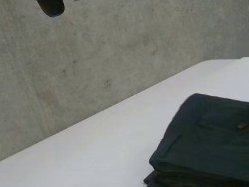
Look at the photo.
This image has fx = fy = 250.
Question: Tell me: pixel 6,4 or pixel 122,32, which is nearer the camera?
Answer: pixel 6,4

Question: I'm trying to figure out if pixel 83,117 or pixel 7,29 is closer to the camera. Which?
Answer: pixel 7,29

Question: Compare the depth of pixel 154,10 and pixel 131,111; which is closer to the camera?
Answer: pixel 131,111

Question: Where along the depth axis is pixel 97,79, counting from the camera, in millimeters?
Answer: 780 mm

